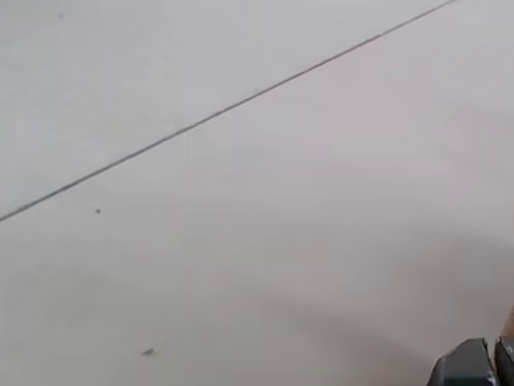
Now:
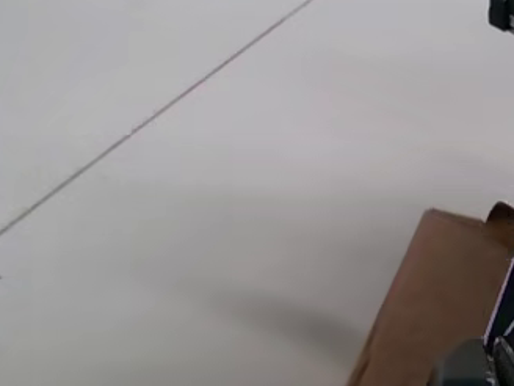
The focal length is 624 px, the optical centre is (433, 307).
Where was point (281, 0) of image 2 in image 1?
[387, 15]
